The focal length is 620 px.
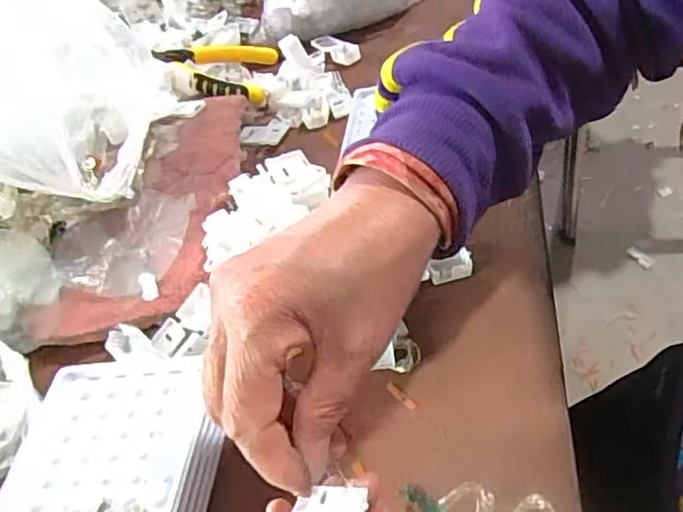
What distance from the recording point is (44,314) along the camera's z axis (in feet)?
1.390

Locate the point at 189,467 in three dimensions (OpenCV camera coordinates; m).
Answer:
(-0.071, 0.102, 0.320)

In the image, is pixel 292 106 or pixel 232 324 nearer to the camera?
pixel 232 324

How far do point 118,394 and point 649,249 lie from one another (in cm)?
110.3

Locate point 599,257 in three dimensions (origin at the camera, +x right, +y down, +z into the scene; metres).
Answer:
(0.535, 0.004, 1.219)

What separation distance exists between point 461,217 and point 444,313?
4.88 inches

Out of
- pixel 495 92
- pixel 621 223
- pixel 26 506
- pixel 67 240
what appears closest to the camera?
pixel 495 92

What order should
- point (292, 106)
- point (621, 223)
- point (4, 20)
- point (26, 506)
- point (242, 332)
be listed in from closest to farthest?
1. point (242, 332)
2. point (26, 506)
3. point (292, 106)
4. point (4, 20)
5. point (621, 223)

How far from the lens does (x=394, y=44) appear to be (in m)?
0.568

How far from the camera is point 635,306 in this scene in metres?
1.120

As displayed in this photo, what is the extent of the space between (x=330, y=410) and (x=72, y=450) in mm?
173

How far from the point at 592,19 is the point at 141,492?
31.9 centimetres

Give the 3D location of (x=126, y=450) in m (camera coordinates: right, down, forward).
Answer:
(-0.104, 0.096, 0.334)

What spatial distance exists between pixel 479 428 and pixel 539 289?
0.096 meters

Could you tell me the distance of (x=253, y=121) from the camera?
0.532 metres

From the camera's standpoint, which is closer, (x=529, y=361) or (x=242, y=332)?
(x=242, y=332)

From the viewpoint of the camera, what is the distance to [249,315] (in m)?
0.216

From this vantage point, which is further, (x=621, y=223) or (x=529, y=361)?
(x=621, y=223)

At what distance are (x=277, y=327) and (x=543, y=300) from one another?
0.201 meters

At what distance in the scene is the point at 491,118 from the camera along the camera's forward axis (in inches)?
10.45

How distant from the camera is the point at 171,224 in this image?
437mm

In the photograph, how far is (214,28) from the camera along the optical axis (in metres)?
0.627

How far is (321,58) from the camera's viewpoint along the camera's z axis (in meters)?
0.573
